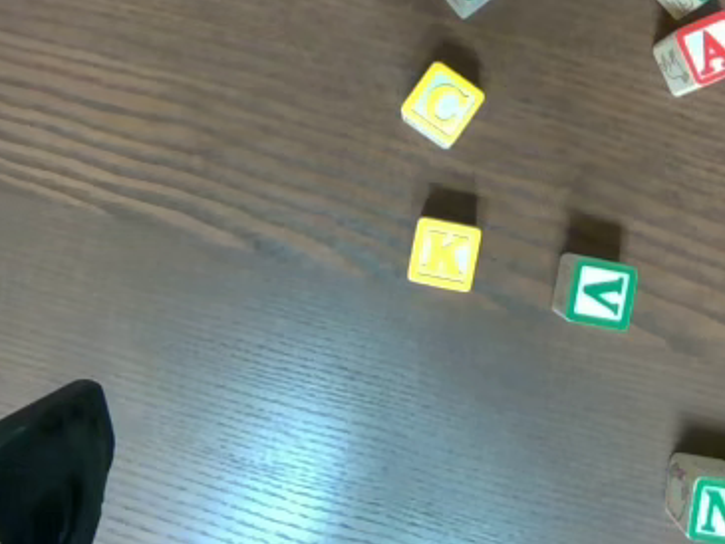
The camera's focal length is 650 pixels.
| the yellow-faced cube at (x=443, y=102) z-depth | 30.4 centimetres |
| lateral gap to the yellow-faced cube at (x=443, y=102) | right 1.3 centimetres |
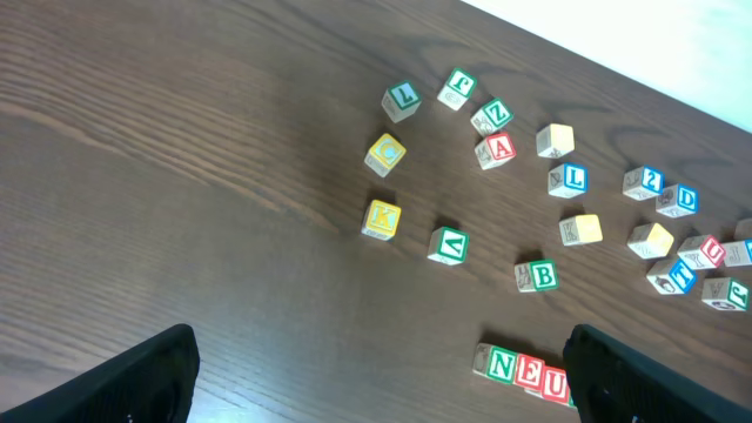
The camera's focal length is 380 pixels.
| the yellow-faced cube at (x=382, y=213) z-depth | 37.9 centimetres |
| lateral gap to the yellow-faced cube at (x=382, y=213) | right 0.4 centimetres |
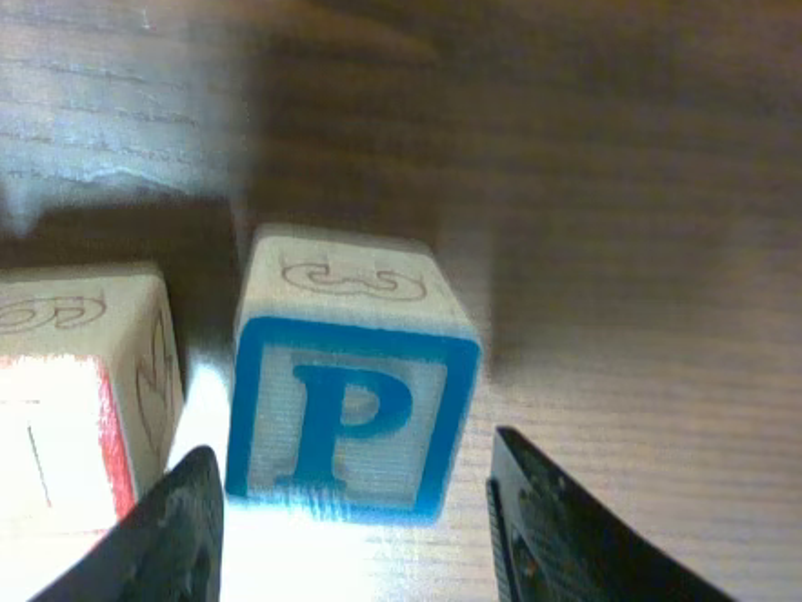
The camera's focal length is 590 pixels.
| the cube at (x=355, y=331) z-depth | 7.6 centimetres |
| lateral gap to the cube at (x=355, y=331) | right 0.2 centimetres |
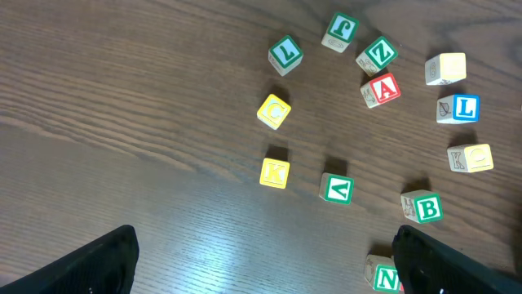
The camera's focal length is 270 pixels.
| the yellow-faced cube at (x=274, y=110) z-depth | 30.4 centimetres |
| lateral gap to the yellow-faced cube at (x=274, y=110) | right 1.3 centimetres |
